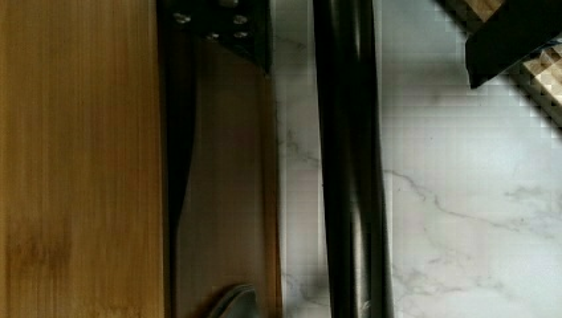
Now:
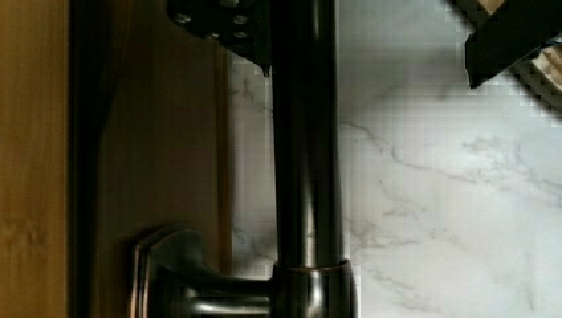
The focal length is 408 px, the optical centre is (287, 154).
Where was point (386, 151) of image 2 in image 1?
[429, 200]
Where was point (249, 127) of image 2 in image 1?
[295, 177]
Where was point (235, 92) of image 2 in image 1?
[280, 142]
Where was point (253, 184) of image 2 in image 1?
[300, 231]
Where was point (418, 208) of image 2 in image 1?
[462, 256]
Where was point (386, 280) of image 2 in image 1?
out of view
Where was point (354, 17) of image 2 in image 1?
[393, 72]
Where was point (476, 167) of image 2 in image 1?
[519, 216]
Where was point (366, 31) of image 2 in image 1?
[405, 84]
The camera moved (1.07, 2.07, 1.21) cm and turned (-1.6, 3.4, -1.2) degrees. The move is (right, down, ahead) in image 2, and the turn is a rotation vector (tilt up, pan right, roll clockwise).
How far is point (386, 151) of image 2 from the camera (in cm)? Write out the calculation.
Same point in image 1: (429, 200)
Lens distortion: small
With the camera's turn undone = (429, 200) rotated by (1.6, -3.4, 1.2) degrees = (401, 190)
Shift in y = 190 − 151 = 39 px
Pixels from centre = 190 − 154 = 36 px
Depth = (focal length × move down − pixels from centre × move ahead) ÷ shift = (408 × 2.07 − 36 × 1.21) ÷ 39 = (844.56 − 43.56) ÷ 39 = 801 ÷ 39 = 20.5 cm
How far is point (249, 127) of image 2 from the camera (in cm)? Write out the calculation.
Same point in image 1: (295, 177)
Lens distortion: small
With the camera's turn undone = (295, 177) rotated by (1.6, -3.4, 1.2) degrees = (270, 166)
Shift in y = 166 − 127 = 39 px
Pixels from centre = 166 − 154 = 12 px
Depth = (focal length × move down − pixels from centre × move ahead) ÷ shift = (408 × 2.07 − 12 × 1.21) ÷ 39 = (844.56 − 14.52) ÷ 39 = 830.04 ÷ 39 = 21.3 cm
